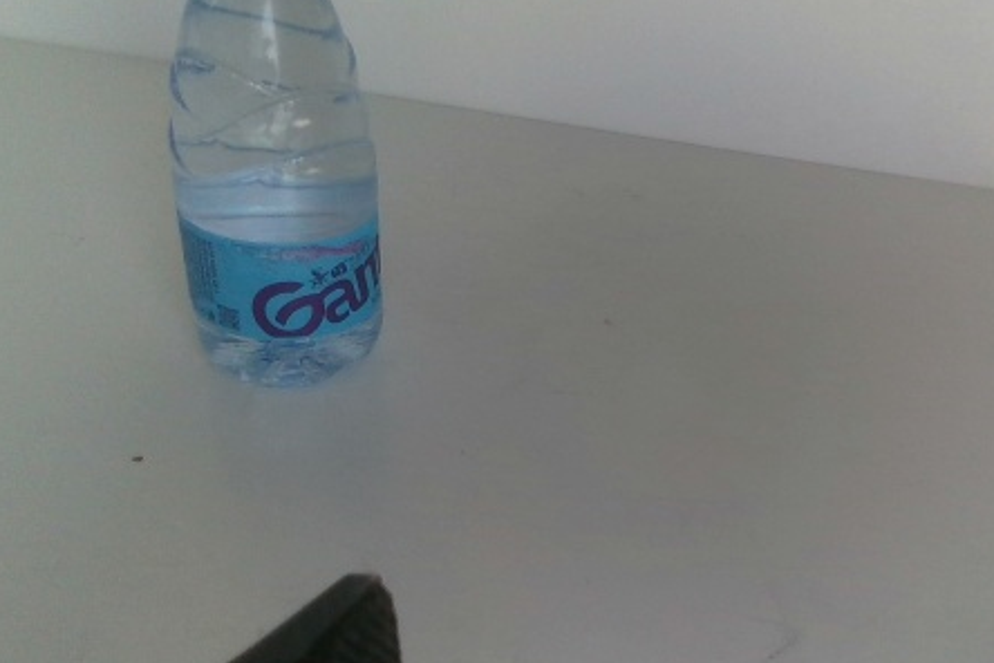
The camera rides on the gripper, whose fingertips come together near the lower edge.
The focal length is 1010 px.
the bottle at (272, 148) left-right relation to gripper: left
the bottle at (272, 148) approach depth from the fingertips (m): 0.22
